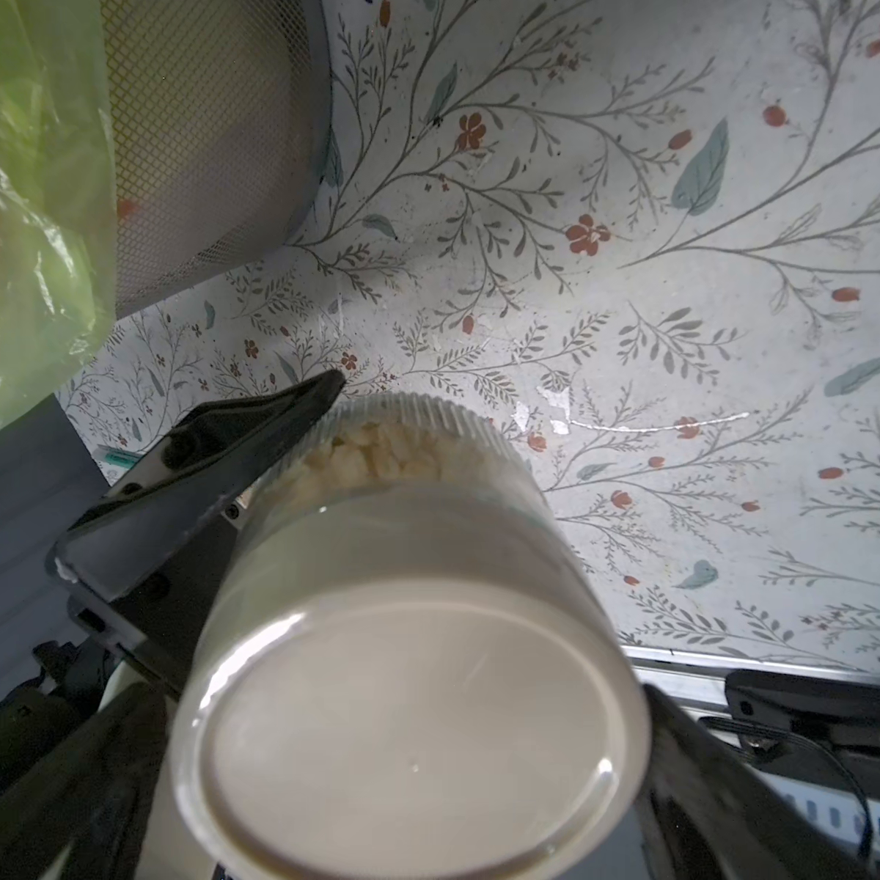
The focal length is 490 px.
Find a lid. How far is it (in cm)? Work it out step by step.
Location: (426, 738)
Edges: (202, 730), (646, 728)
Size in pixels = √((646 - 202)² + (730 - 728)²) = 444 px
Actual size ≈ 7.0 cm
Depth = focal length · actual size / size in pixels = 490 · 7.0 / 444 = 7.7 cm
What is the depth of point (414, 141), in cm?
26.4
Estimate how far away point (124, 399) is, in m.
0.586
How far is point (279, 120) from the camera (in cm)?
26.1
